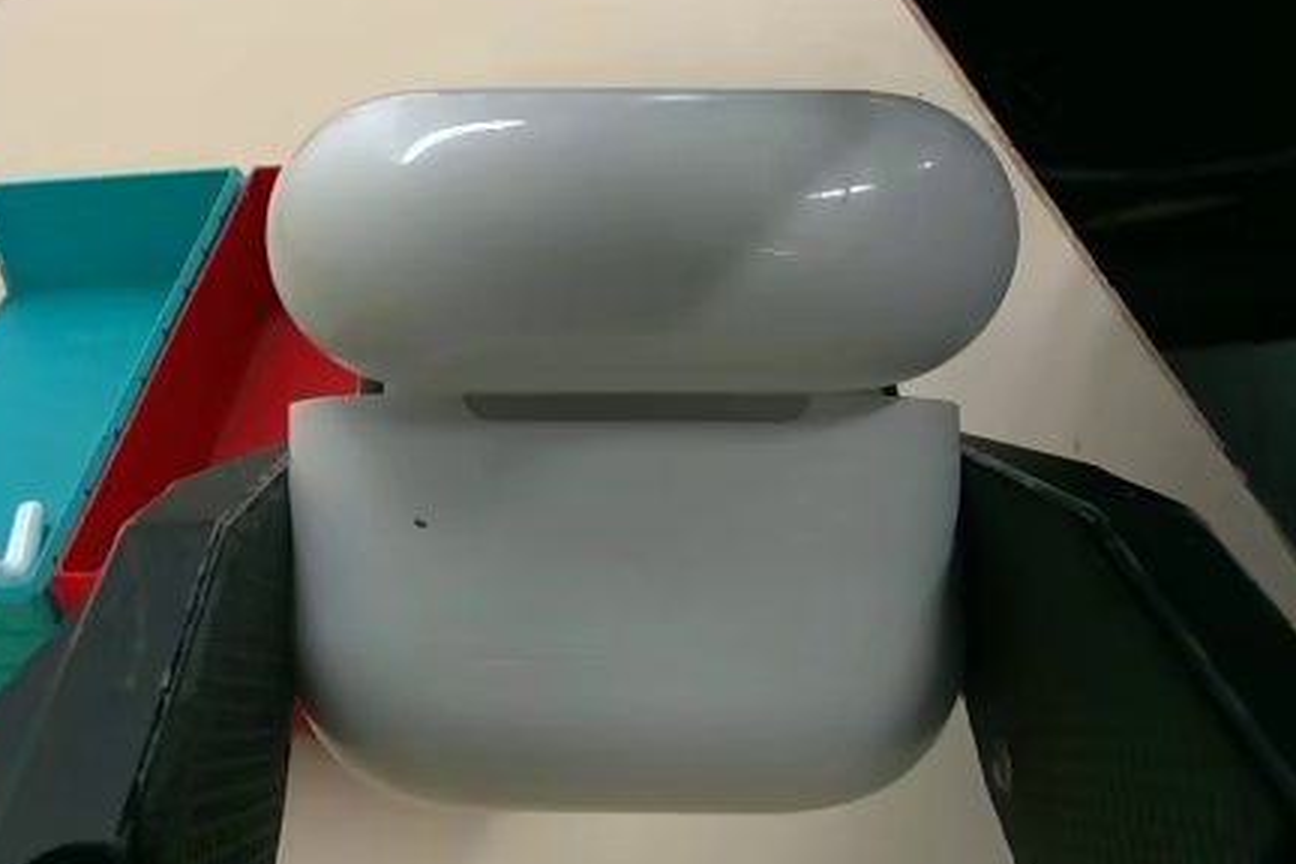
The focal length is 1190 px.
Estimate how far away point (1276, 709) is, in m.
0.060
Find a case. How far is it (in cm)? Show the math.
Pixel: (622, 457)
Endpoints: (645, 91), (645, 811)
Size in the image = 811 - 91 = 720 px
Actual size ≈ 5.1 cm
Depth = focal length * actual size / size in the image = 1190 * 5.1 / 720 = 8.4 cm
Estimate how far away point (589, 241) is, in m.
0.077
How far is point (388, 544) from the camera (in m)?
0.085
